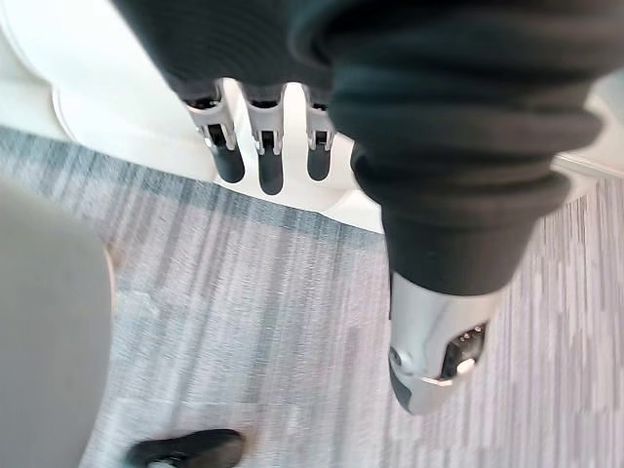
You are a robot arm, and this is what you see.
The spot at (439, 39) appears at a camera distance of 0.04 m.
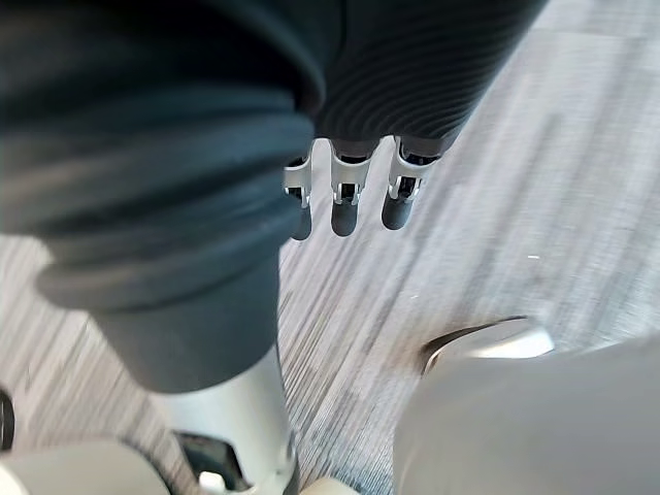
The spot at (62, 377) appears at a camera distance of 0.93 m.
